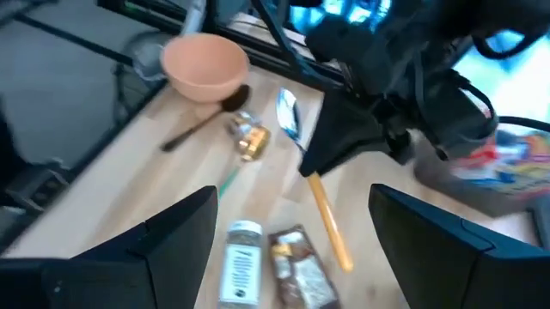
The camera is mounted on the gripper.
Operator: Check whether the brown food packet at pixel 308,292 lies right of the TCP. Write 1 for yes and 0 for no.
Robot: 1
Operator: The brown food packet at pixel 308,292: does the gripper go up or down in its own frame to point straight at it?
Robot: down
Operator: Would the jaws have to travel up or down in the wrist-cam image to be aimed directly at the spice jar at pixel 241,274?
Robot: down
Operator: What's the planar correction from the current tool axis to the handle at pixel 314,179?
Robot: 1.0 inches right and 2.3 inches down
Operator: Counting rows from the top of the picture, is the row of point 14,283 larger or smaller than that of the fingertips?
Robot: larger
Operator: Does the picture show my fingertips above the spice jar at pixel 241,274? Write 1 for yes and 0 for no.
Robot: 1
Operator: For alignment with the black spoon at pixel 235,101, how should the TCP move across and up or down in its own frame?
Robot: 3.3 inches left and 1.6 inches down
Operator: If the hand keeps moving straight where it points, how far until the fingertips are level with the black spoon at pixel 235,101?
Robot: about 17.2 inches
